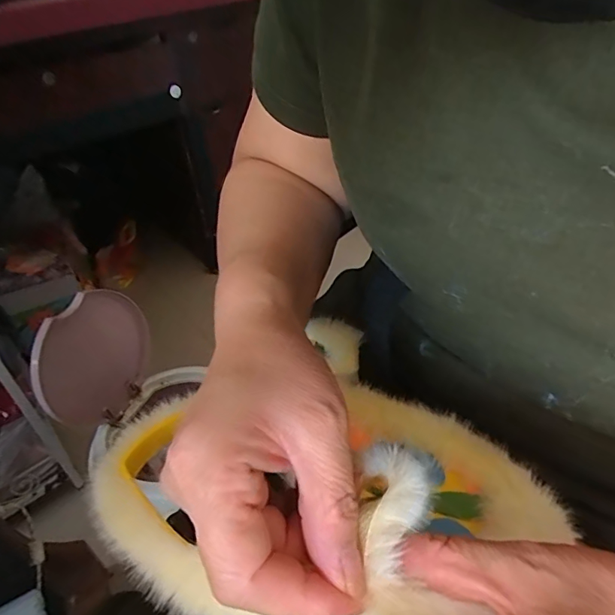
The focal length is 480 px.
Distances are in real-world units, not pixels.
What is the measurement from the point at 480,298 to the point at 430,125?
0.09m

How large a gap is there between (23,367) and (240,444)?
907 millimetres

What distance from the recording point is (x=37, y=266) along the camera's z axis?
1.05 m

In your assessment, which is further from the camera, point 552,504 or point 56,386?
point 56,386

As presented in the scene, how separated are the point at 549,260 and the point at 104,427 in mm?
620

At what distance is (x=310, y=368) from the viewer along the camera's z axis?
0.18 metres

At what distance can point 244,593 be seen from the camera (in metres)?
0.14

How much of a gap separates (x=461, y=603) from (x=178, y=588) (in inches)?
3.88

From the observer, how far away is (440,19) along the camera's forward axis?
0.651 feet

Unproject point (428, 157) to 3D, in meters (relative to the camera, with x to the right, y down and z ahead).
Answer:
(0.055, -0.068, 0.218)

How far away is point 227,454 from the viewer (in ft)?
0.50

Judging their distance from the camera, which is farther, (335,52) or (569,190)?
(335,52)

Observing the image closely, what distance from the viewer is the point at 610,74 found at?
169 millimetres

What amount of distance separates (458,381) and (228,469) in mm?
199

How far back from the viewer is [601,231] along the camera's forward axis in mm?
186

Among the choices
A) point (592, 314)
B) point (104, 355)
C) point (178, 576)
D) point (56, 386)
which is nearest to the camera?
point (178, 576)

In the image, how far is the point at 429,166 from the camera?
8.62 inches

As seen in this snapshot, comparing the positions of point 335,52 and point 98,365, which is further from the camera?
point 98,365

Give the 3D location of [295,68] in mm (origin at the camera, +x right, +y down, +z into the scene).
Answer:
(-7, -134, 268)

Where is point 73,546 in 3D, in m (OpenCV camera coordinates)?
(-0.355, 0.362, 0.726)

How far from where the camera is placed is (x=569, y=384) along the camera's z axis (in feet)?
0.79

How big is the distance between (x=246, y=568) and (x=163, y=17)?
1.16 metres

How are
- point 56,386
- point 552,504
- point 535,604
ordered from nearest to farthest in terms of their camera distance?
point 535,604 < point 552,504 < point 56,386
